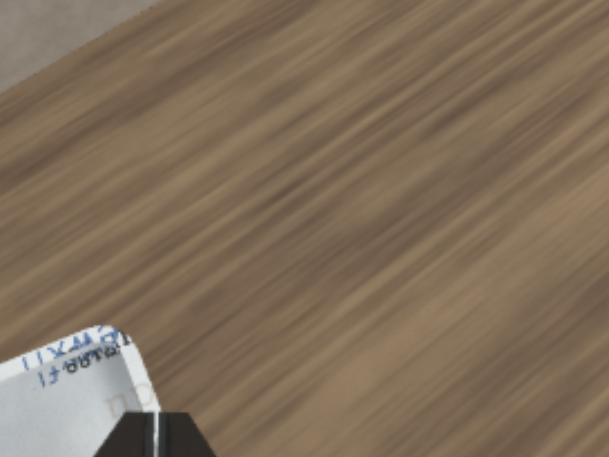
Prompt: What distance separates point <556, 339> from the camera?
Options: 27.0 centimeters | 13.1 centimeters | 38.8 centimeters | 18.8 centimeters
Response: 27.0 centimeters

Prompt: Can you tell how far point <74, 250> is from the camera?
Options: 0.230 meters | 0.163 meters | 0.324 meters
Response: 0.230 meters

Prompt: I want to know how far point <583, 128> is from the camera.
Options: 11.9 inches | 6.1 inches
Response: 11.9 inches

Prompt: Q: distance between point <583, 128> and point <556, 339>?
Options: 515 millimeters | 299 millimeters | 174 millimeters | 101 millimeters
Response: 101 millimeters

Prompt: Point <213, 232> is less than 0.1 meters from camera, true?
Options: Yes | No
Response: No

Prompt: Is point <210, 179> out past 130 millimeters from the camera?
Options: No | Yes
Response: Yes

